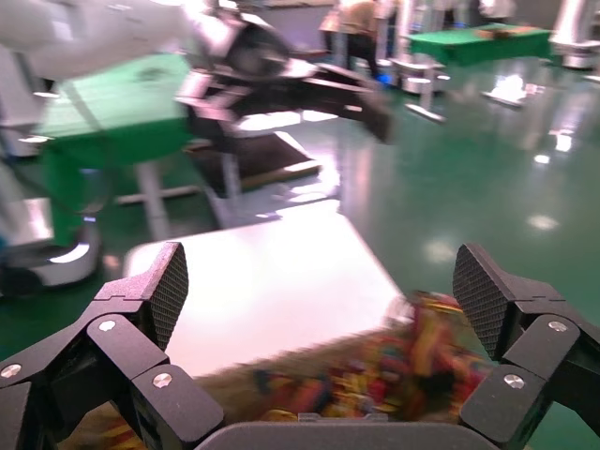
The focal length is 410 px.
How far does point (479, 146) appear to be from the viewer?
2.969 m

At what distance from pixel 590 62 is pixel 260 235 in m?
5.281

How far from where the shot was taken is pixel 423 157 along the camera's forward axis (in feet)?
9.327

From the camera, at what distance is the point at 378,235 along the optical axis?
2.094 meters

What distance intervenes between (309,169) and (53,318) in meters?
1.297

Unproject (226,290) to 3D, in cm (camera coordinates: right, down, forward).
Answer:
(-16.1, 14.2, 88.9)

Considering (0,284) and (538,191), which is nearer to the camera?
(0,284)

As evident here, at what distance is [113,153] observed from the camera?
1.272m

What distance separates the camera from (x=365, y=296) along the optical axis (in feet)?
2.813

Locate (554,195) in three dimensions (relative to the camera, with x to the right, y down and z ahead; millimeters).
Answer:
(1461, -169, 2360)

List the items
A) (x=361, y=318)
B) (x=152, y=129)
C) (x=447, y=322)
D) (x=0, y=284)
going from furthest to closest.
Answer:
(x=0, y=284) → (x=152, y=129) → (x=361, y=318) → (x=447, y=322)

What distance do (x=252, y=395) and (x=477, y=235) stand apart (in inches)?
75.40

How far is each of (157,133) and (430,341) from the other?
3.647 feet

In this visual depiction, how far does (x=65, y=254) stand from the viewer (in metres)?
1.871

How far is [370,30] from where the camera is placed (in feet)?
15.439

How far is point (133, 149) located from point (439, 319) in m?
1.143

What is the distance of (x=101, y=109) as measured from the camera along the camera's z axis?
137.0 centimetres

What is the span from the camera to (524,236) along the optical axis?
6.714 ft

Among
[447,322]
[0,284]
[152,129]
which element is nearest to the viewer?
[447,322]

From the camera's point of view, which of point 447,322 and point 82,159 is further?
point 82,159

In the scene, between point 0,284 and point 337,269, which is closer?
point 337,269

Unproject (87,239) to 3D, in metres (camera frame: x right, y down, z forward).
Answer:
(-1.053, 0.072, 1.999)

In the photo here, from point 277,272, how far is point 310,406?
1.823ft
